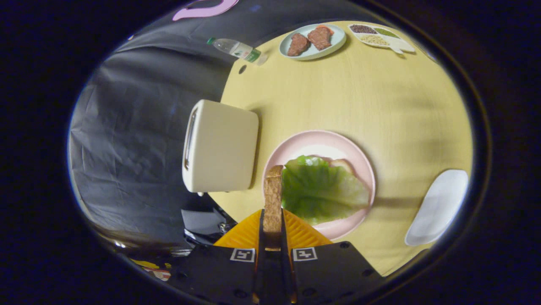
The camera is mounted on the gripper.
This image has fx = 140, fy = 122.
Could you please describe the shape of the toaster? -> It is a box shape with rounded corners.
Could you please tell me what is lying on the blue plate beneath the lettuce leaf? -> The plate under the lettuce is pink.
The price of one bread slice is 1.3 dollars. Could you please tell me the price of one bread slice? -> 1.3 dollars
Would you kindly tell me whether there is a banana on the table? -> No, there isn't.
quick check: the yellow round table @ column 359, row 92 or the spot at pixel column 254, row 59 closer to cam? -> yellow round table @ column 359, row 92
